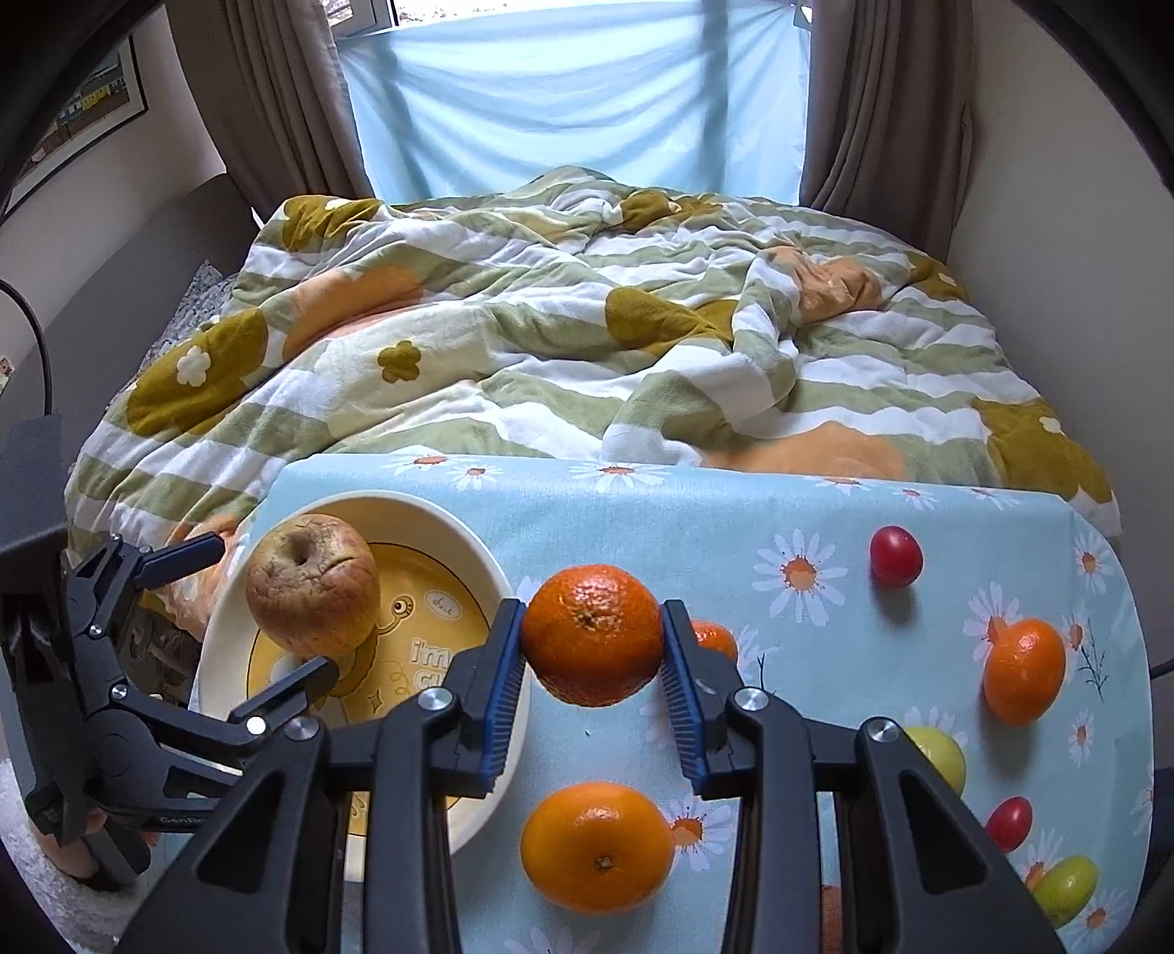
(1) Which sits further from the lens, the mandarin or the plate?
(a) the plate
(b) the mandarin
Solution: a
(2) Set the gripper width for the mandarin: how wide is it?
(a) 3 cm
(b) 2 cm
Solution: a
(3) Find the depth of the daisy tablecloth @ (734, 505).
(a) 190 cm
(b) 49 cm
(c) 96 cm
(d) 25 cm
Solution: d
(4) Report the depth value at the rumpled quilt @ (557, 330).
(a) 28 cm
(b) 59 cm
Solution: b
